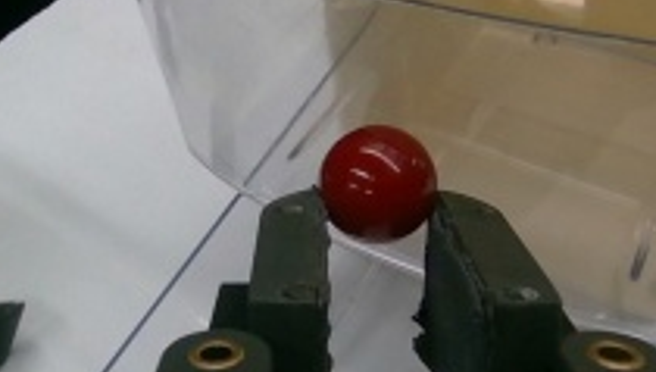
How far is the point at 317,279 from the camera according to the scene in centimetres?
8.0

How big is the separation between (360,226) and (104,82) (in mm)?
286

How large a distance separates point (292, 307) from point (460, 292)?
23mm

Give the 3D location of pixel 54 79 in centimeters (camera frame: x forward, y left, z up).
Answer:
(36.8, 14.9, 5.8)

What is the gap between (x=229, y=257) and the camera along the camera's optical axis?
271 mm

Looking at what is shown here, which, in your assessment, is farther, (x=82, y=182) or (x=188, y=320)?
(x=82, y=182)

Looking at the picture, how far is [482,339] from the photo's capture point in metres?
0.076

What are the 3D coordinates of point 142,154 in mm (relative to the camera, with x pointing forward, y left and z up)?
(319, 87, 15)

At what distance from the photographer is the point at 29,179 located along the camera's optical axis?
31.5 centimetres

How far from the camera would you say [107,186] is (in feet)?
1.008

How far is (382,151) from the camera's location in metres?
0.108

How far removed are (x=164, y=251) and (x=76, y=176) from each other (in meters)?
0.069

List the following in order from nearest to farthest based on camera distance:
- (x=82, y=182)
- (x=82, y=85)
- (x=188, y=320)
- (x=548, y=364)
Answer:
1. (x=548, y=364)
2. (x=188, y=320)
3. (x=82, y=182)
4. (x=82, y=85)

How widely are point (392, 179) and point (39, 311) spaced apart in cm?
20.6

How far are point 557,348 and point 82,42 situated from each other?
37.0cm

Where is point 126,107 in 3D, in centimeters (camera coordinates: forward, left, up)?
(34.5, 10.2, 4.0)

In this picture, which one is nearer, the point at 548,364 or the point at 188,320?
the point at 548,364

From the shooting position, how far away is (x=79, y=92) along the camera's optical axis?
0.357m

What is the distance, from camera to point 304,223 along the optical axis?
0.095 metres

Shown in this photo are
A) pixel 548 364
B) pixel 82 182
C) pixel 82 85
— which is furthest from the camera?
pixel 82 85

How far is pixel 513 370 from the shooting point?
76mm

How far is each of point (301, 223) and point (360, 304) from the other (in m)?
0.159
